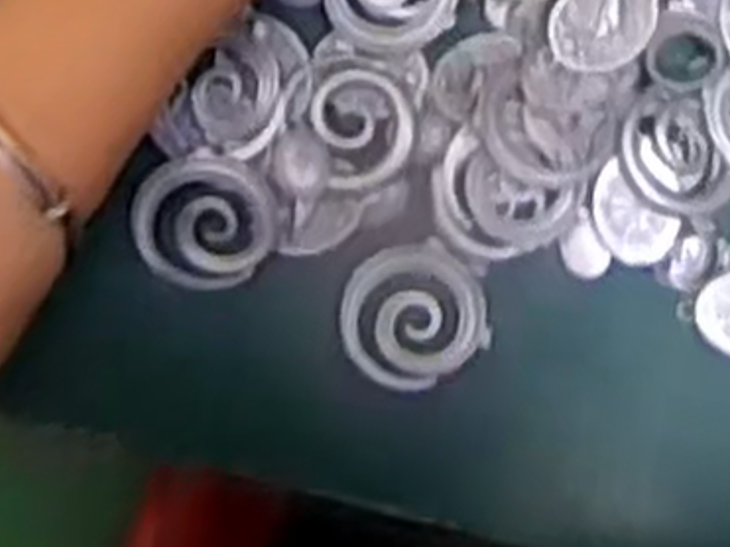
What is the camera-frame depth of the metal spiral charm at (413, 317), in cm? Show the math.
Edge pixels: (338, 319), (487, 319)
Actual size across the line of sight ≈ 4.2 cm
Size in pixels = 487 - 338 = 149 px
Focal length ≈ 1570 px
Distance from the camera = focal length · actual size / size in pixels = 1570 · 4.2 / 149 = 44.3 cm
